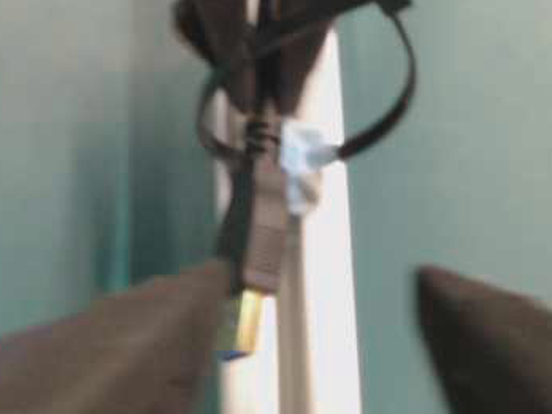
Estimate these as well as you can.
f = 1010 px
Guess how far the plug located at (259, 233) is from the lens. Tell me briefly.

The plug located at (259, 233) lies at roughly 19.9 centimeters from the camera.

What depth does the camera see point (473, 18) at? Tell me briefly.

In camera coordinates, point (473, 18) has a depth of 29.4 centimeters.

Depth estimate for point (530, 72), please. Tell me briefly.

The distance from the camera to point (530, 72) is 28.9 centimeters.

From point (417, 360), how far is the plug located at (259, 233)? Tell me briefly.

A straight line from point (417, 360) to the plug located at (259, 233) would be 7.3 centimeters long.

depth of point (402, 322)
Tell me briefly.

Point (402, 322) sits 25.6 centimeters from the camera.

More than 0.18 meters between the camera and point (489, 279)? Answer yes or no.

Yes.

